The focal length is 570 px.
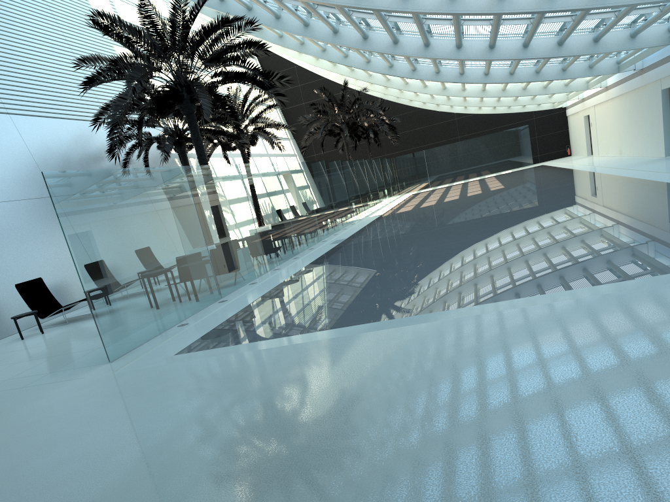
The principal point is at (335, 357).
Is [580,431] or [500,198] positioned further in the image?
[500,198]

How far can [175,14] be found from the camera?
12.5m

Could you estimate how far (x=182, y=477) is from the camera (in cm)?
390

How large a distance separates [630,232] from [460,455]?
23.5 ft

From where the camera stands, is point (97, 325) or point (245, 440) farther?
point (97, 325)

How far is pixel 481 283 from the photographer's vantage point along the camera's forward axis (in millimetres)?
7762

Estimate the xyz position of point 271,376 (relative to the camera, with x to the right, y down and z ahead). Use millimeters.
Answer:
(-628, 197, 5673)

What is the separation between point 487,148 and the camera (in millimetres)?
39237

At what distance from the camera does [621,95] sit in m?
25.0

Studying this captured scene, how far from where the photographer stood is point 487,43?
1688 cm

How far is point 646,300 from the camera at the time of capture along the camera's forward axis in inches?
208

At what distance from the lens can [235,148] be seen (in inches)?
1023

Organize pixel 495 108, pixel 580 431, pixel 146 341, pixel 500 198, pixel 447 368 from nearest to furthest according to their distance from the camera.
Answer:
pixel 580 431 → pixel 447 368 → pixel 146 341 → pixel 500 198 → pixel 495 108

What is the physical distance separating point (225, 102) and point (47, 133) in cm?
632

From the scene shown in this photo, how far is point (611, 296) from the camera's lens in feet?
18.6

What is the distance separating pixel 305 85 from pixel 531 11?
33.7 metres

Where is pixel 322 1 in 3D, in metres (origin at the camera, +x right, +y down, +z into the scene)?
(-0.27, -7.50, 12.03)

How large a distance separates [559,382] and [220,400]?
297 centimetres

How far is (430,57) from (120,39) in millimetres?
9026

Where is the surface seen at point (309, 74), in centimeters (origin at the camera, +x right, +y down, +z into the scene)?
(-183, -2051, 4141)

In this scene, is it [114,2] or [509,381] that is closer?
[509,381]

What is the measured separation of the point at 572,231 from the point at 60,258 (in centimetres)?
1354

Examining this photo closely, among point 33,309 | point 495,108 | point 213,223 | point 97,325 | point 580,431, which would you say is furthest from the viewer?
point 495,108
